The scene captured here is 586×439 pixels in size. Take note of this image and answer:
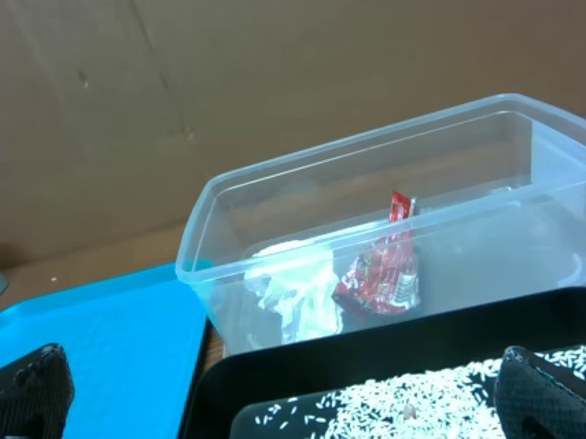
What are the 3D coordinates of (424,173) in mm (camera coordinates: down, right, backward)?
(-47, 135, -460)

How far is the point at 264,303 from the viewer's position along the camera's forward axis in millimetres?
314

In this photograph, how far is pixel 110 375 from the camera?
394mm

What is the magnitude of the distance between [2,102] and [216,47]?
300mm

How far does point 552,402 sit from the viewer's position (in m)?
0.078

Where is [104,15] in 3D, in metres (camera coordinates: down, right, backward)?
(-0.248, -0.229, -0.525)

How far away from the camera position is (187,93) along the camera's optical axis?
57.0 centimetres

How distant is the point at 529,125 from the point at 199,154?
0.400 meters

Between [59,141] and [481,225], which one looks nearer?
[481,225]

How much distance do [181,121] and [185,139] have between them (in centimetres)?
2.5

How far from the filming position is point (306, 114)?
58.4 centimetres

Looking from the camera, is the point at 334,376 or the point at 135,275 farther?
the point at 135,275

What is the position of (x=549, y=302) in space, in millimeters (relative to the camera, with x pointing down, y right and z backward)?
(52, 160, -281)

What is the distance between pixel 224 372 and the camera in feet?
1.017

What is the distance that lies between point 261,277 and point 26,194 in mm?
506

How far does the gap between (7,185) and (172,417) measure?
0.486 metres

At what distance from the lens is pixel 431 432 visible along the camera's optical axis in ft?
0.872

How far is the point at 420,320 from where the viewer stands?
29.3 centimetres

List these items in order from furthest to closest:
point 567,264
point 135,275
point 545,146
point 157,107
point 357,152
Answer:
point 157,107 → point 135,275 → point 357,152 → point 545,146 → point 567,264

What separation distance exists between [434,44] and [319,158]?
0.750 ft

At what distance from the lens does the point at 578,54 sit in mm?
546

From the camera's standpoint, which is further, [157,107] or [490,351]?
[157,107]

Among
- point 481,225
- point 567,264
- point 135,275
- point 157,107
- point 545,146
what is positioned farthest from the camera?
point 157,107
